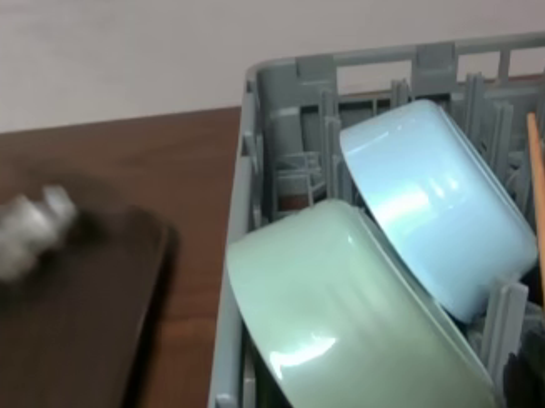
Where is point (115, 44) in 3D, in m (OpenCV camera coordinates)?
(-0.170, -0.174, 0.569)

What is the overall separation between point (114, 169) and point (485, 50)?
0.344 m

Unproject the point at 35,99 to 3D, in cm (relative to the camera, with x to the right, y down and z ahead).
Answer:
(-27.1, -12.0, 59.7)

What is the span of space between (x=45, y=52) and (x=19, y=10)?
0.162ft

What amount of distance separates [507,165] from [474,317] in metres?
0.152

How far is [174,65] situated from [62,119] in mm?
149

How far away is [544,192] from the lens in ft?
0.869

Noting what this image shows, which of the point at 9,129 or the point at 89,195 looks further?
the point at 9,129

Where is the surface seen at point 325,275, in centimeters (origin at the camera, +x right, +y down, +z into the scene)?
(1.7, 2.3, 18.0)

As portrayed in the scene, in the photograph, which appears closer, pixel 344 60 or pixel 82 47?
pixel 344 60

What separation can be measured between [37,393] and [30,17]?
1.362 feet

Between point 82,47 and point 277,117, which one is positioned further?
point 82,47

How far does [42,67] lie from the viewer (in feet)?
1.899

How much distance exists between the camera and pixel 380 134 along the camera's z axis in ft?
0.892

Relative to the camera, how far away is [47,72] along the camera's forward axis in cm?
58.2

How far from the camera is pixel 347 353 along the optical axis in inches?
6.60

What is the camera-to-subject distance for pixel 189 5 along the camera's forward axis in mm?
552

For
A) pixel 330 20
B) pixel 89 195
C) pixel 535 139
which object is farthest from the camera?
pixel 330 20

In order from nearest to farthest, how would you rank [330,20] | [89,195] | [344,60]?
[344,60] → [89,195] → [330,20]

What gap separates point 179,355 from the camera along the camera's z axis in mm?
319

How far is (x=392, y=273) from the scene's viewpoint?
0.589 ft

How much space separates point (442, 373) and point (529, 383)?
0.084 m

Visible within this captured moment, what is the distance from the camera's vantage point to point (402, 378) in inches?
6.58
